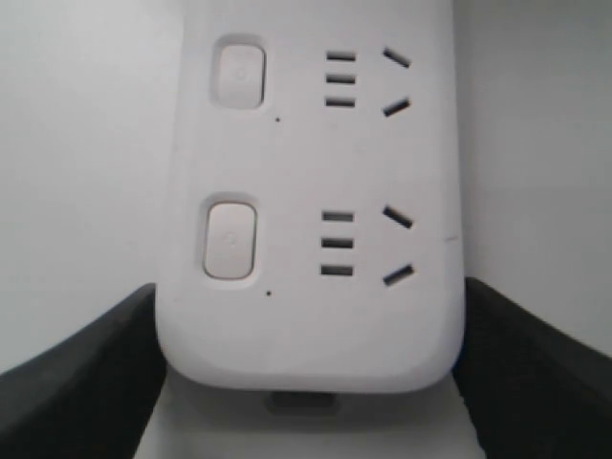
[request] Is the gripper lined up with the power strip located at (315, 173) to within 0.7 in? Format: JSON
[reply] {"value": false}
